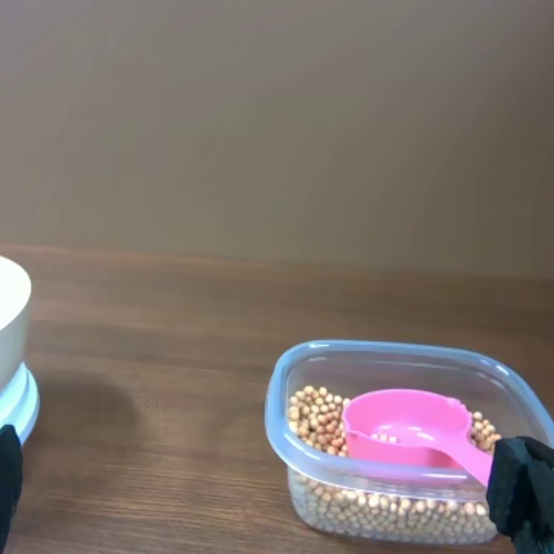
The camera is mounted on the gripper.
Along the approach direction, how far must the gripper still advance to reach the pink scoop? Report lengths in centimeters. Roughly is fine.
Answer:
About 18 centimetres.
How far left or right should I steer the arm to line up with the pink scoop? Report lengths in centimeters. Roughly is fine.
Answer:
10 centimetres right.
